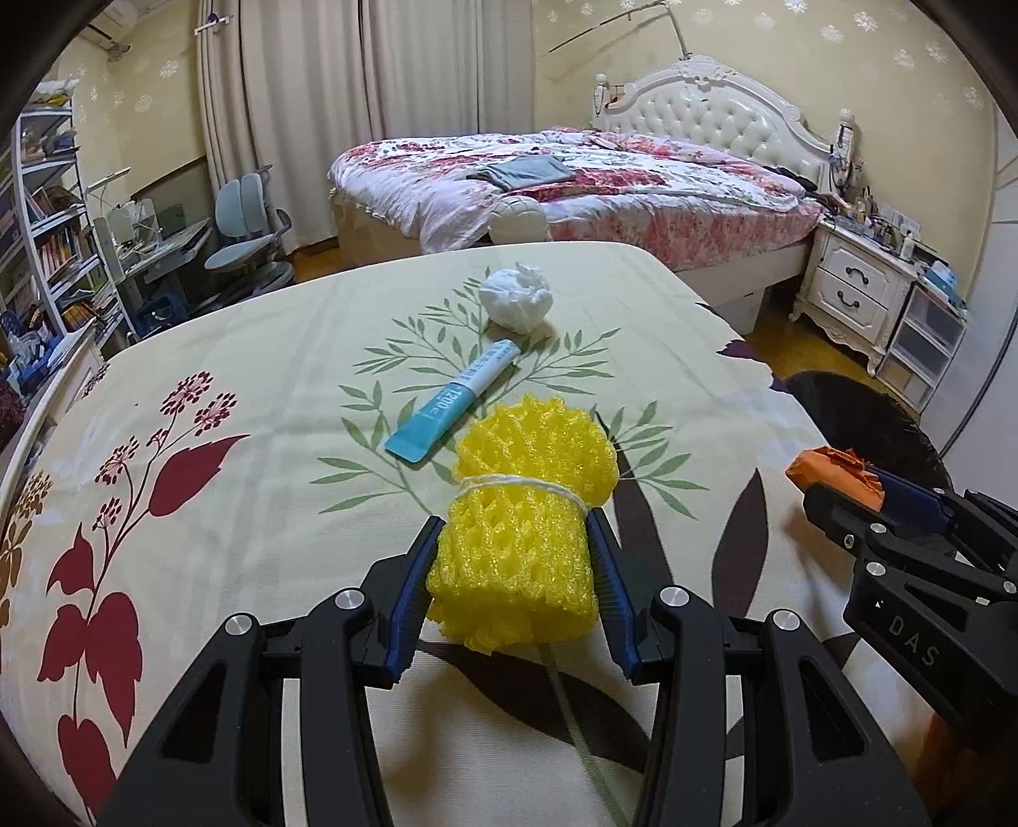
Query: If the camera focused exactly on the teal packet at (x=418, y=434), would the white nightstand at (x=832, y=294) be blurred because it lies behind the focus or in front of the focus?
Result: Behind the focus
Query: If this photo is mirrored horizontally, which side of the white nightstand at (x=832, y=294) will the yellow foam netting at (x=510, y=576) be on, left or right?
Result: Right
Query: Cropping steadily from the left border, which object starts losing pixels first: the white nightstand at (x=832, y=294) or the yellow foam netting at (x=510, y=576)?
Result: The yellow foam netting
